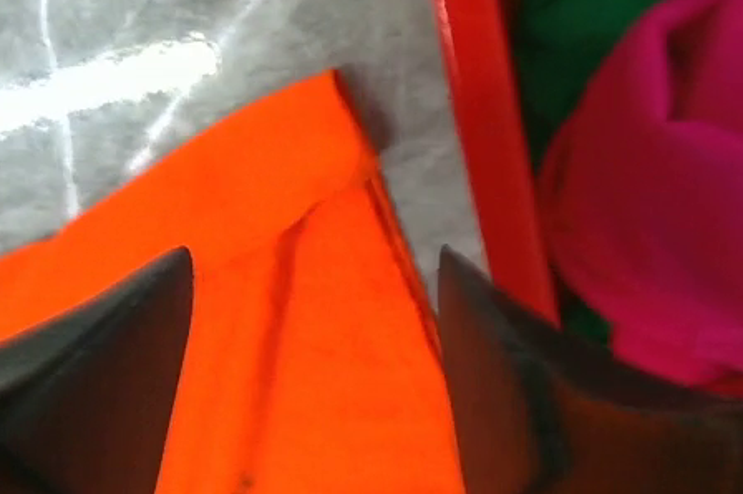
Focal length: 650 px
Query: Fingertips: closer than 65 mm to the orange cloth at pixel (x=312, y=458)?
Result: no
